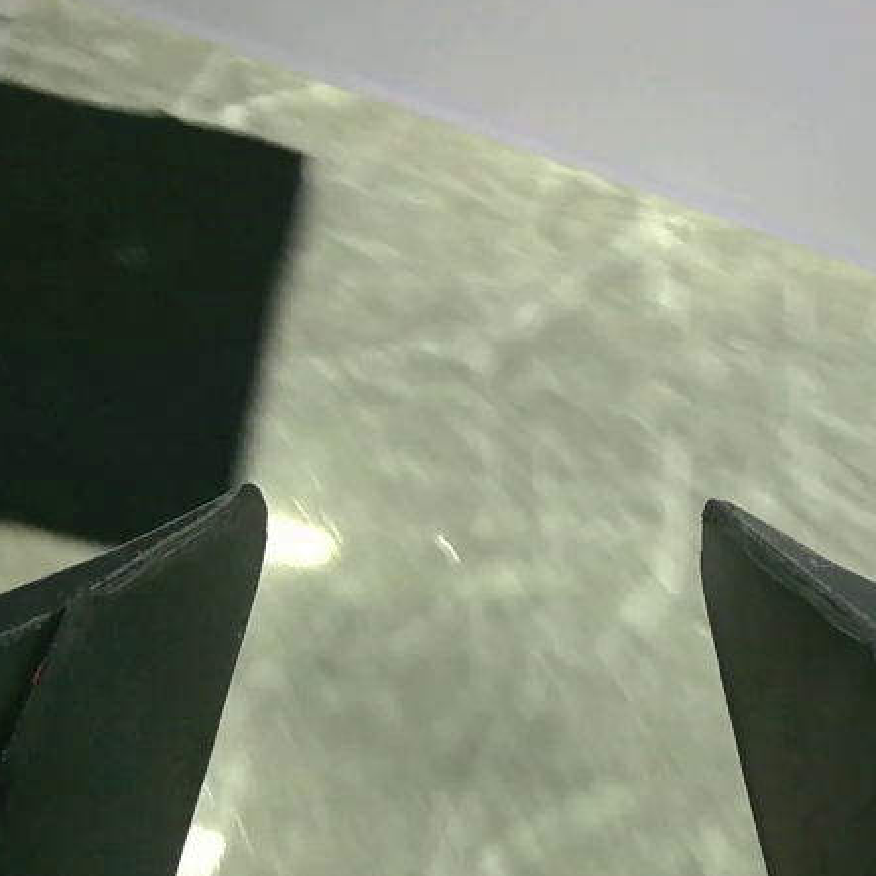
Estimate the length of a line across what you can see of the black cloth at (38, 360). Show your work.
Physical span ≈ 22.0 cm
Endpoints: (3, 516), (95, 109)
Apparent span = √((95 − 3)² + (516 − 109)²) = 417 px
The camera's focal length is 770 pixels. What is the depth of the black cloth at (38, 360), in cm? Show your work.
Distance = focal length × physical span / apparent span = 770 × 22.0 / 417 = 40.6 cm
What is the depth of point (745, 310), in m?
0.55
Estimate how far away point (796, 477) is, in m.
0.54
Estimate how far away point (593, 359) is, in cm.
51.4
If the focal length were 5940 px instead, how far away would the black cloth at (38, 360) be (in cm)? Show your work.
Distance = focal length × physical span / apparent span = 5940 × 22.0 / 417 = 313.4 cm
